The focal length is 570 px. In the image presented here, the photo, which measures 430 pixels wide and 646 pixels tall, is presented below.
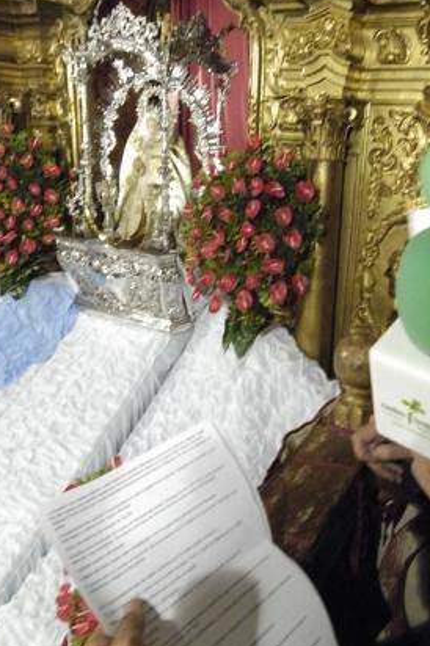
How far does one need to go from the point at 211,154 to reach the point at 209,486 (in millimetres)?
1779

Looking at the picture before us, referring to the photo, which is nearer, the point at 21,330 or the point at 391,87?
the point at 391,87

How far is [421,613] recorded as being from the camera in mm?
1132

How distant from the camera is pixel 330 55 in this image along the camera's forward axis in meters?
2.21

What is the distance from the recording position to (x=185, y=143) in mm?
3050

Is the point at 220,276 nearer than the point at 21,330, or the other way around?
the point at 220,276

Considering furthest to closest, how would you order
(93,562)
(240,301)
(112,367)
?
(112,367) → (240,301) → (93,562)

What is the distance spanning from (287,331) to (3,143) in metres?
1.86

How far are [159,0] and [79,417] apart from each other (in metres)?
2.31

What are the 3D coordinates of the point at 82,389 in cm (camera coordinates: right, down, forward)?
(-54, 27, 240)

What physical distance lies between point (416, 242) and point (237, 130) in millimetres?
2415

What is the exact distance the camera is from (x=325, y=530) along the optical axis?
3.72 ft

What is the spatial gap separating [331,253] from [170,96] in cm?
100

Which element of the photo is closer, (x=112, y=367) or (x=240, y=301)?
(x=240, y=301)

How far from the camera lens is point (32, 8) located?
9.93ft

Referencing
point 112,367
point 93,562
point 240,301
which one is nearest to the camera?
point 93,562

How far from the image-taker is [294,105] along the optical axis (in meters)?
2.37

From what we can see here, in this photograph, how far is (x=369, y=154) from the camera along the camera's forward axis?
2.39m

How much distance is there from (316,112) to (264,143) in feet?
0.84

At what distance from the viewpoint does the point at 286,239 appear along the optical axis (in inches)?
82.3

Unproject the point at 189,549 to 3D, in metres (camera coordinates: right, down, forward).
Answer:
(-0.03, 0.30, 0.79)

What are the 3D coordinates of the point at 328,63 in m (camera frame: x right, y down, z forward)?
(0.47, -1.08, 2.23)

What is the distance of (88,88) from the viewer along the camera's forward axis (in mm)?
2822
